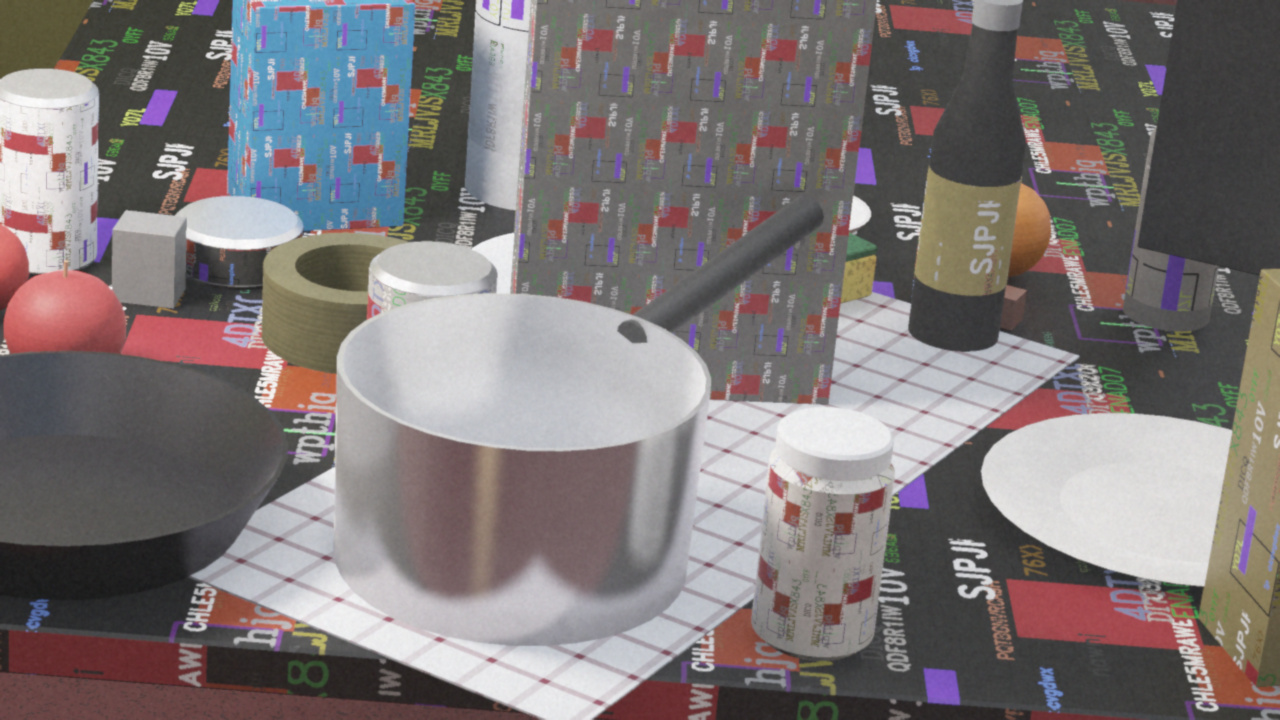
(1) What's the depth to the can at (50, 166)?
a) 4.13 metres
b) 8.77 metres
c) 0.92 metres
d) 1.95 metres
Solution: d
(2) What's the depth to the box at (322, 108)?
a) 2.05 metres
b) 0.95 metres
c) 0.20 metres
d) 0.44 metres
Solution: a
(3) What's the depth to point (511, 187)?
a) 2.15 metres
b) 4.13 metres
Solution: a
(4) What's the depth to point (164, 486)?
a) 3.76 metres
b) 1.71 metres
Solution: b
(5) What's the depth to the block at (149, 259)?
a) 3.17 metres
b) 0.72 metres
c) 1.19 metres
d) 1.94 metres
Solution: d
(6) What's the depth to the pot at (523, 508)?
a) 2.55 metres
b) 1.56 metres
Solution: b
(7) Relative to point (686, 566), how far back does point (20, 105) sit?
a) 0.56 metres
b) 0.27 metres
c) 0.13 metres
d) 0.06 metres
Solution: b
